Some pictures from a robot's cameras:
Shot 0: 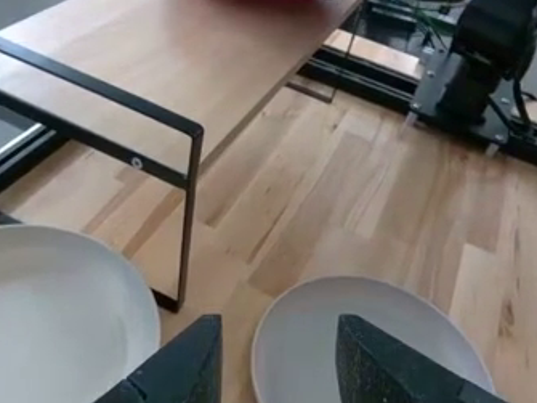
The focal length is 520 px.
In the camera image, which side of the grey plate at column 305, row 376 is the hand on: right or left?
left
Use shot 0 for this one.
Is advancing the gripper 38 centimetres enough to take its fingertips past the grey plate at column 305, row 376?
yes
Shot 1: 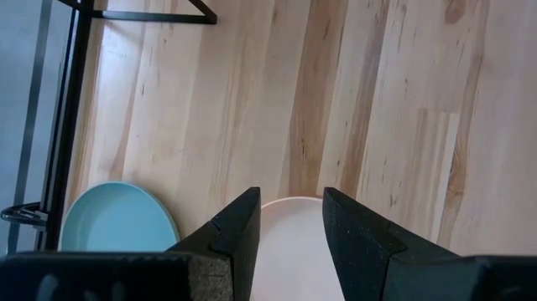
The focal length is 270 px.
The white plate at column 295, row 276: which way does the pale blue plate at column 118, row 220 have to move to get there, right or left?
right
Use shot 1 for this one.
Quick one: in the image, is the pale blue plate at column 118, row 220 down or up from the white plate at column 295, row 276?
up
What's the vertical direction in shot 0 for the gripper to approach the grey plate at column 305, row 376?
down
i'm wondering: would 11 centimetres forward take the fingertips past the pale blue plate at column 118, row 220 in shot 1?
no
